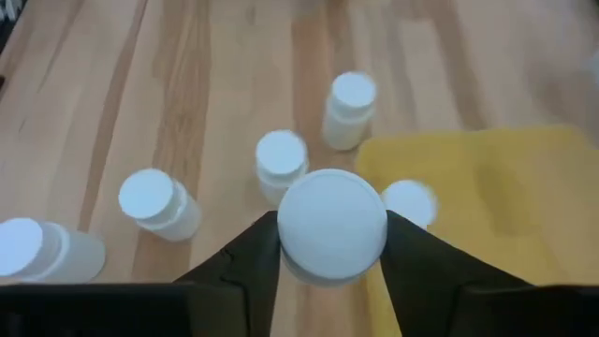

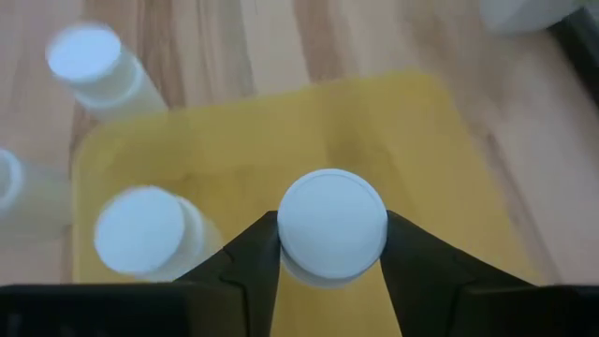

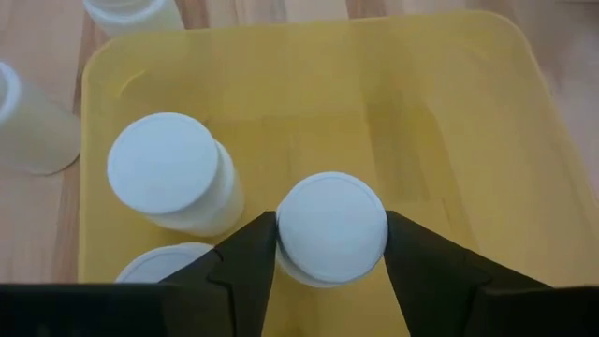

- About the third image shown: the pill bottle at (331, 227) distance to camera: 97 mm
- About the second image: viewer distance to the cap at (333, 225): 96 mm
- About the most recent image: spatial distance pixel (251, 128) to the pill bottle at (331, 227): 104 mm
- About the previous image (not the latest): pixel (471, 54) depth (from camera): 259 mm
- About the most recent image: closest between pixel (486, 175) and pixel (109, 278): pixel (109, 278)
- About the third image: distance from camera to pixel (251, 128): 183 mm
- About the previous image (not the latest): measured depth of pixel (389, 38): 261 mm
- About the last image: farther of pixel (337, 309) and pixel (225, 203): pixel (337, 309)
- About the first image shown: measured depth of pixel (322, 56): 346 mm
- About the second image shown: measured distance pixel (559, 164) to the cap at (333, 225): 224 mm
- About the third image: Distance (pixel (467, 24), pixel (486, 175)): 78 mm
